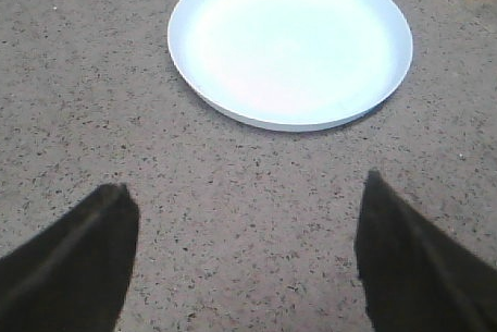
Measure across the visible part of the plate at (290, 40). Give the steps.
Real span ≈ 17.9 cm
Edge pixels: (168, 45), (412, 45)
Apparent span = 412 - 168 = 244 px
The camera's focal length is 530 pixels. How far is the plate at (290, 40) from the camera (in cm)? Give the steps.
Distance = focal length * real span / apparent span = 530 * 17.9 / 244 = 38.9 cm
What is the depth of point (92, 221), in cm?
9.5
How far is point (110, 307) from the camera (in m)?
0.101
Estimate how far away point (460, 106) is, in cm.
37.6
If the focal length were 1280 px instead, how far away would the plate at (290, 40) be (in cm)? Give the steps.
Distance = focal length * real span / apparent span = 1280 * 17.9 / 244 = 93.9 cm
